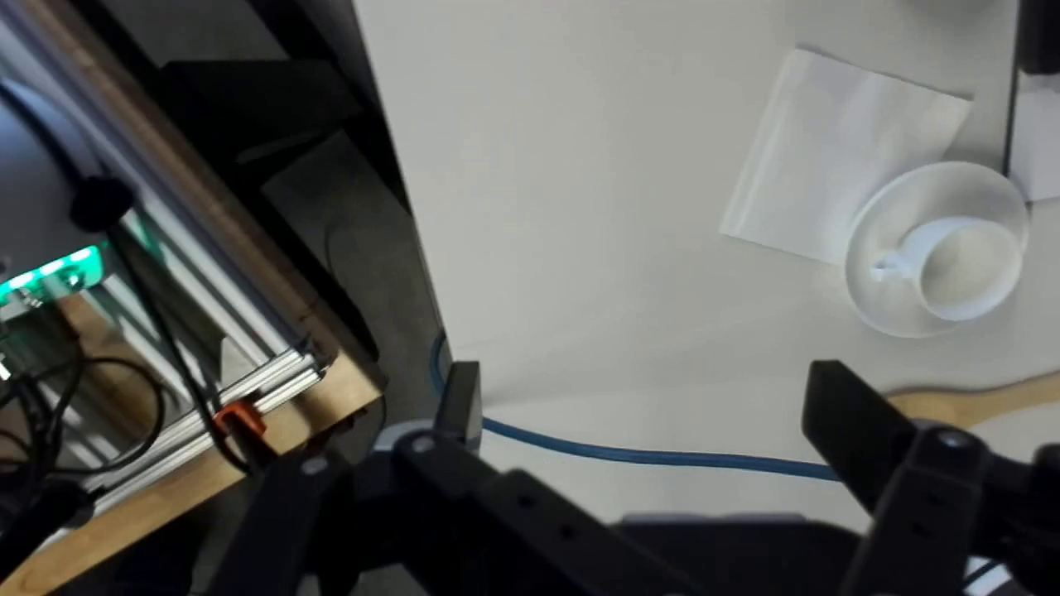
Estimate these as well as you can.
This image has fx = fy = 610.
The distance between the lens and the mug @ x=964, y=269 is 412 mm.
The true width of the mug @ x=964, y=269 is 80 mm.
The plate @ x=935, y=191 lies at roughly 394 mm from the camera.
